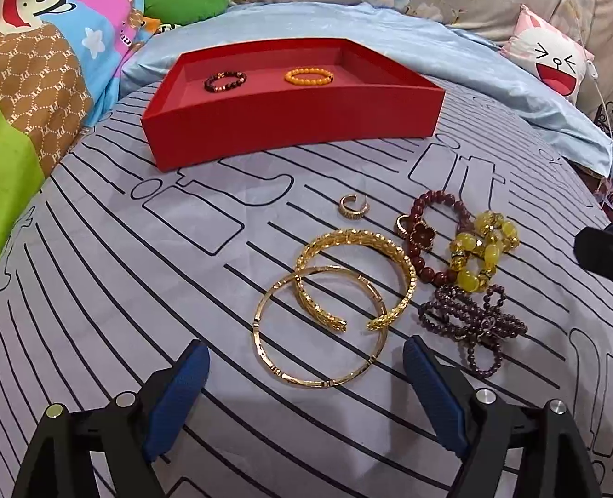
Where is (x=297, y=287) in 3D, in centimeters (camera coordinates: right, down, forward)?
(-0.4, 1.8, 13.6)

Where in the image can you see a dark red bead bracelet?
(430,239)

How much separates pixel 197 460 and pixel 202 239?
11.6 centimetres

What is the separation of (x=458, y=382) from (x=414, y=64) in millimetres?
473

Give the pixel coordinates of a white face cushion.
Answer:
(557, 65)

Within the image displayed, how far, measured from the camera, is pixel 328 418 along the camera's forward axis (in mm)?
101

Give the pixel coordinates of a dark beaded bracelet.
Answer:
(226, 82)

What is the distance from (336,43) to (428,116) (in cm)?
23.6

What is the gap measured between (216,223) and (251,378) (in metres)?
0.092

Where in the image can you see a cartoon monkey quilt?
(5, 101)

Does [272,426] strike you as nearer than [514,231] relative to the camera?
Yes

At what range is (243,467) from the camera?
3.37 inches

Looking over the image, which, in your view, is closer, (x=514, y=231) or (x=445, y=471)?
(x=445, y=471)

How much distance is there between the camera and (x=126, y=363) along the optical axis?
0.109m

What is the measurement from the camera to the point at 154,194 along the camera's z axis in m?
0.180

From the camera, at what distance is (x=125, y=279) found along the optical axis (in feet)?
0.449

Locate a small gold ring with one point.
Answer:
[352,205]

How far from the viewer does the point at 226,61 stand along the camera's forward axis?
324 mm

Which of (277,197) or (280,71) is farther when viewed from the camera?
(280,71)

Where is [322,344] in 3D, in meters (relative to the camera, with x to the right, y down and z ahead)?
(0.007, 0.043, 0.121)

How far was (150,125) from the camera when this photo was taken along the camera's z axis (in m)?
0.159

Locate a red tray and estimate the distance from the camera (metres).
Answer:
(295, 120), 0.192 metres

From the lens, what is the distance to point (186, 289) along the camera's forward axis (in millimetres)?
135
